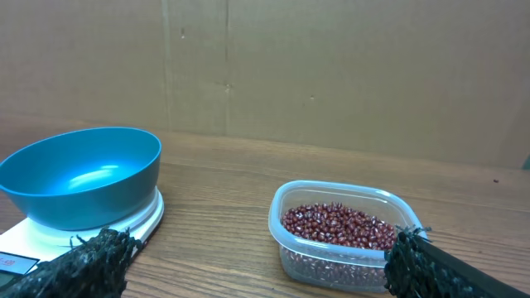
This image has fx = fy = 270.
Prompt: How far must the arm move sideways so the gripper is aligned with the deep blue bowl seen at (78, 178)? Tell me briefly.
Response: Just about 261mm left.

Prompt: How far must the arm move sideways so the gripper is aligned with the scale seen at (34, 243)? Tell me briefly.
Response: Just about 254mm left.

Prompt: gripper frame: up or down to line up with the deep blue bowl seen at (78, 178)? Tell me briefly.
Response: It's down.

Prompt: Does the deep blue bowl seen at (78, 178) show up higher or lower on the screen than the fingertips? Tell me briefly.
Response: The deep blue bowl seen at (78, 178) is higher in the picture.

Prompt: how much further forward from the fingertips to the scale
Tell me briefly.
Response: The scale: 150mm.

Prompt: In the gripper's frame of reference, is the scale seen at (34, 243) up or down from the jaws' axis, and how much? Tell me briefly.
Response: It's 148mm down.

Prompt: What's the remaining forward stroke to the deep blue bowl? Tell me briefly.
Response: 248mm from the fingertips.

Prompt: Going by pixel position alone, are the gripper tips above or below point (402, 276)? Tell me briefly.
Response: In the image, the gripper tips are above point (402, 276).

